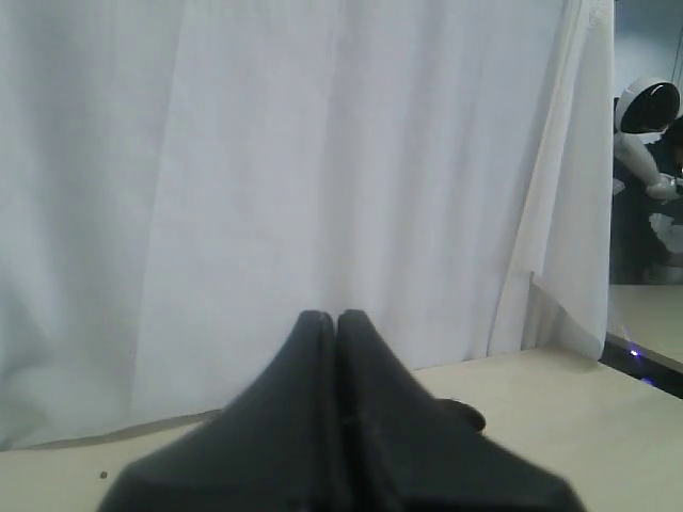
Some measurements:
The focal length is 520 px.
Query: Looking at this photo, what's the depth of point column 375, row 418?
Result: about 2.8 inches
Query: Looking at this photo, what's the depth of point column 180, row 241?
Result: about 27.1 inches
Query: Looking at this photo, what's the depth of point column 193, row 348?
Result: about 28.7 inches
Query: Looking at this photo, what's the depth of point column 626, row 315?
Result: about 59.8 inches
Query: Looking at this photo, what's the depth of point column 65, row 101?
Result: about 23.1 inches
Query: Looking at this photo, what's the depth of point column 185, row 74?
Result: about 25.2 inches
